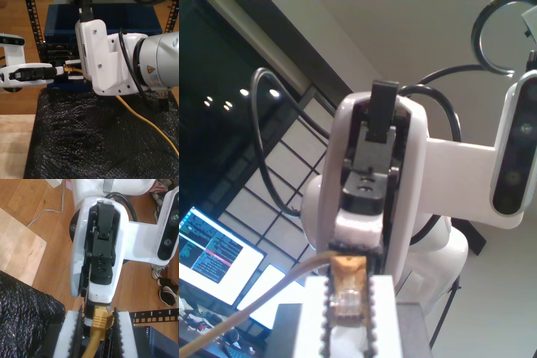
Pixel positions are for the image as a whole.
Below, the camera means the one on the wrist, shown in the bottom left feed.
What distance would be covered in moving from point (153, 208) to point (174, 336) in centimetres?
188.1

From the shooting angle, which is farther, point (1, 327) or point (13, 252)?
point (13, 252)

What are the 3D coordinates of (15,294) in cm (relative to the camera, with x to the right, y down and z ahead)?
(-16.1, 5.7, 50.3)

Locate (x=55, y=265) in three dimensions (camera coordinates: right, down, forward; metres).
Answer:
(-0.258, -0.024, 1.750)

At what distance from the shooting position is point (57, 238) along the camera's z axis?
71.81 inches

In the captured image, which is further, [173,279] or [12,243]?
[173,279]

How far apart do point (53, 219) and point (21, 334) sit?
1445 mm

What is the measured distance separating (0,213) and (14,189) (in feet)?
3.83

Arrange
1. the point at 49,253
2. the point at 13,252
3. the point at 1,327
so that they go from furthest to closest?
the point at 49,253, the point at 13,252, the point at 1,327

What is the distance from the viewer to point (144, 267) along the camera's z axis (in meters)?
2.82

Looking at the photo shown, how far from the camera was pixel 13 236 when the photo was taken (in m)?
0.64

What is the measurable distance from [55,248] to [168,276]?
73.73 inches

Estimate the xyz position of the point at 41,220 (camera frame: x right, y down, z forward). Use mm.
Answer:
(-359, -366, 1744)

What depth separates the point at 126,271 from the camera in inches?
97.36

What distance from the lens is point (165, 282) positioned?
9.914 feet

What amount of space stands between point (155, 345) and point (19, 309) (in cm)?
31.2

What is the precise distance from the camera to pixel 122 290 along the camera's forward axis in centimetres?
235.0

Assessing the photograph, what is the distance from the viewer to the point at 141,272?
2729 millimetres

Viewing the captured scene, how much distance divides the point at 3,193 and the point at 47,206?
1.245ft

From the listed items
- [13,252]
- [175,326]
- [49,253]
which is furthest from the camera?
[175,326]

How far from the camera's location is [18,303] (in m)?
0.51

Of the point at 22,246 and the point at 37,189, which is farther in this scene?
the point at 37,189

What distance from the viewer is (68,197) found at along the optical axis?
201.5cm
